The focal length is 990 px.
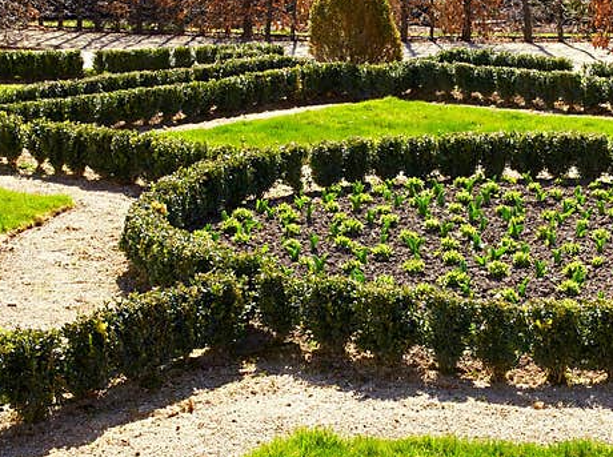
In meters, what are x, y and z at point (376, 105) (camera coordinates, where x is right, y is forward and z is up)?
(1.57, 22.15, 2.73)

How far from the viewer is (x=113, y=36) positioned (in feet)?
145

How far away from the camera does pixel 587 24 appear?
4574cm

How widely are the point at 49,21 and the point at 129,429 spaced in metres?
49.5

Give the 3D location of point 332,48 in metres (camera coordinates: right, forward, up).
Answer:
(0.69, 25.81, 4.63)

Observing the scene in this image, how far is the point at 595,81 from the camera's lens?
22317 millimetres

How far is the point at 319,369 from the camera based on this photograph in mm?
9199

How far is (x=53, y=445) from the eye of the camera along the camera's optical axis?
25.8 feet

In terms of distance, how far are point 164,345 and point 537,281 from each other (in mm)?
4266

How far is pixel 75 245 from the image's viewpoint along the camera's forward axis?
44.5 feet

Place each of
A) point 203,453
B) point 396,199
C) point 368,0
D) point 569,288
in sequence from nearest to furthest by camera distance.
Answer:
point 203,453 → point 569,288 → point 396,199 → point 368,0

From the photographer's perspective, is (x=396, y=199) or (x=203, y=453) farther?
(x=396, y=199)

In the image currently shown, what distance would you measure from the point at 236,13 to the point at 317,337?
35.8m

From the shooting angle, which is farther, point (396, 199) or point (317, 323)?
point (396, 199)

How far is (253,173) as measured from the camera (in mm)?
15081

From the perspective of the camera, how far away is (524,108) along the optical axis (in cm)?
2318

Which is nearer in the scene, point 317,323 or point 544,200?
point 317,323

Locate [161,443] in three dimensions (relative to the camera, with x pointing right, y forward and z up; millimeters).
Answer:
(-1106, 7729, -1655)

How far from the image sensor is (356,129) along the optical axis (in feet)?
64.3

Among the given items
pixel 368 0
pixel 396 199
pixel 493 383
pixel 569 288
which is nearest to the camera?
pixel 493 383

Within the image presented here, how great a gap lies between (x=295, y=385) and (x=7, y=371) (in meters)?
2.38

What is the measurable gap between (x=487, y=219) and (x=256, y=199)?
3.86 m

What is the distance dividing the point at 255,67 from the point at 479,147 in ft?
34.4
